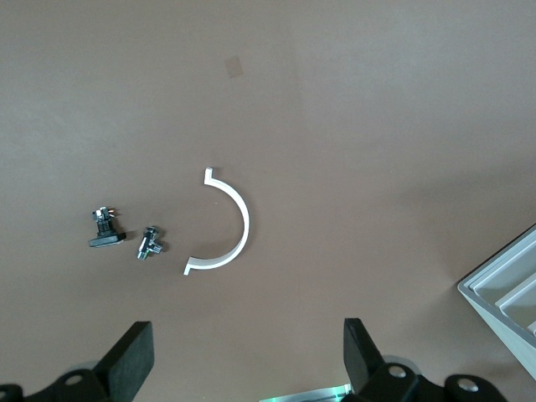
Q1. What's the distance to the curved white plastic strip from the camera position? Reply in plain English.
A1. It's 58.1 cm away.

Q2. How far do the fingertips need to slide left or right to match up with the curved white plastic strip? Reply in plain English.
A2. 12.6 cm left, more or less.

